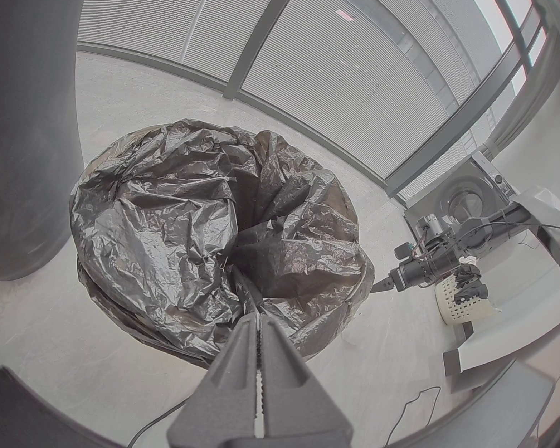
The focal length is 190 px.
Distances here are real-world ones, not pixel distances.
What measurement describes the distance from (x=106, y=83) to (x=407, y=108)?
1769 millimetres

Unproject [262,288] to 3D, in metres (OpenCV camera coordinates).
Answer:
(-0.013, 0.051, 0.141)

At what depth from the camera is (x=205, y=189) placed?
14.0 centimetres

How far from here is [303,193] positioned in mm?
176

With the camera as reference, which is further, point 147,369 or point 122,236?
point 147,369

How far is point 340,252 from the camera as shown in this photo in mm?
144

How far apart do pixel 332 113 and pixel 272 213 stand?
1.237 m

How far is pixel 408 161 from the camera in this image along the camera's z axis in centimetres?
139.6

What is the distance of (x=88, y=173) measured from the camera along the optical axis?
8.1 cm

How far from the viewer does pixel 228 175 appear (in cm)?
16.5

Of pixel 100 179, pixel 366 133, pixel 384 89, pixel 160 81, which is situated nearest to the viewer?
pixel 100 179

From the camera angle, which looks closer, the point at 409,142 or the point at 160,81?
the point at 160,81

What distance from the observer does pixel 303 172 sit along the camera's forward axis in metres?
0.191

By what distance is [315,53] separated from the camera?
814mm

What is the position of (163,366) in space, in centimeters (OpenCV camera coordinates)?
(-17.5, 22.8, 21.2)

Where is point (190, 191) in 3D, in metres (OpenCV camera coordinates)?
(-0.068, -0.025, 0.130)

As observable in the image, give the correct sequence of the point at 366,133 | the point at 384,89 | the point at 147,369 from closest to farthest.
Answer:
the point at 147,369 < the point at 384,89 < the point at 366,133

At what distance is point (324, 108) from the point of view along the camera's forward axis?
1091 millimetres

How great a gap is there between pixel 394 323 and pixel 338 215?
689mm

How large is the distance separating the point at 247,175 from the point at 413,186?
1.887 m

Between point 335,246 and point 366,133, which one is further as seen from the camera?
point 366,133

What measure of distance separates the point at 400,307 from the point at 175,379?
0.825m

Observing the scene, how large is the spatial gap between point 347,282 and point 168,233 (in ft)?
0.429
